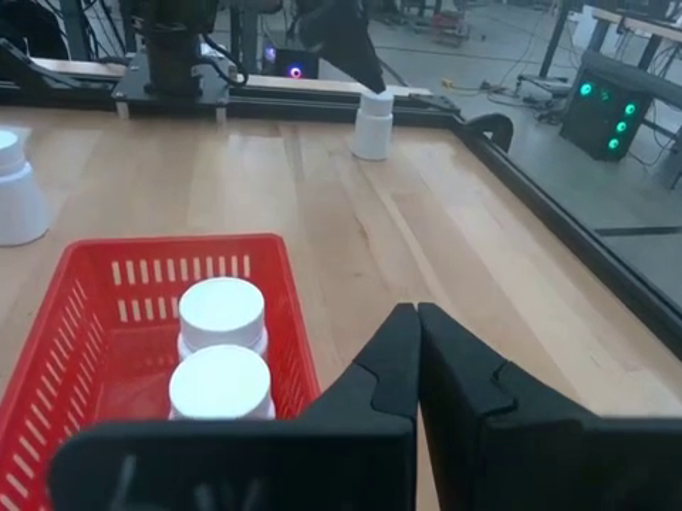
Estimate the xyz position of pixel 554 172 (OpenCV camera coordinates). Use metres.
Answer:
(1.356, -0.527, 2.824)

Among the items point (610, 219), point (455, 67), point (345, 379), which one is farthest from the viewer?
point (455, 67)

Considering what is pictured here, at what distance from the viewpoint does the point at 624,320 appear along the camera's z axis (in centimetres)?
33.1

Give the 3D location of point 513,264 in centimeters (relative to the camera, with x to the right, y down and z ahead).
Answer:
(14.6, 0.8, 37.9)

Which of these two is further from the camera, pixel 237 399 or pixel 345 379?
pixel 237 399

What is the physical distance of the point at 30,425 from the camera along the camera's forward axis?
0.178 metres

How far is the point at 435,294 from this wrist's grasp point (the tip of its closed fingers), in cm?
23.4

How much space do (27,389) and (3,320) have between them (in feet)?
0.398

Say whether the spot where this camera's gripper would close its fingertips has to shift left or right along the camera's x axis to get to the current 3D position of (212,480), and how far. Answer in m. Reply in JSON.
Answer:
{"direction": "left", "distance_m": 0.028}

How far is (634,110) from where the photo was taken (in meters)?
2.954

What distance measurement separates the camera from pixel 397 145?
22.52 inches

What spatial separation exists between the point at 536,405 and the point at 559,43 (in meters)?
4.536

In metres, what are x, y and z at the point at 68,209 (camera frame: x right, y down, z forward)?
(-0.212, -0.036, 0.375)

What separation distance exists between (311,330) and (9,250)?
21.5 cm

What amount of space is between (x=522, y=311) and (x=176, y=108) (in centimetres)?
44.0

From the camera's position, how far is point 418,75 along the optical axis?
3.563m

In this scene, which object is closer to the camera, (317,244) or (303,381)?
(303,381)

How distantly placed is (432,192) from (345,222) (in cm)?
11.9

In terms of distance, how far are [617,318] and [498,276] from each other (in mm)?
93

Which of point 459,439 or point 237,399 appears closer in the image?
point 459,439

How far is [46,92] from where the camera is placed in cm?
52.4

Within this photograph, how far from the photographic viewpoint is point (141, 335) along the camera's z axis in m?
0.276

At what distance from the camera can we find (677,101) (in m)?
2.818

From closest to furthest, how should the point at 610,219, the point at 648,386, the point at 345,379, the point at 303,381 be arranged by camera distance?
1. the point at 345,379
2. the point at 303,381
3. the point at 648,386
4. the point at 610,219

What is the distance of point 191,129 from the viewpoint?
53.3 centimetres

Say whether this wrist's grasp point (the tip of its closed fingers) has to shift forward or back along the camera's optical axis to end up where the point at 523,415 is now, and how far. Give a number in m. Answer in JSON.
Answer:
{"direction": "back", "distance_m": 0.051}

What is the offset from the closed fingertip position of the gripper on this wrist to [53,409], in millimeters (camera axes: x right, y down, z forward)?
(-136, 45, 89)
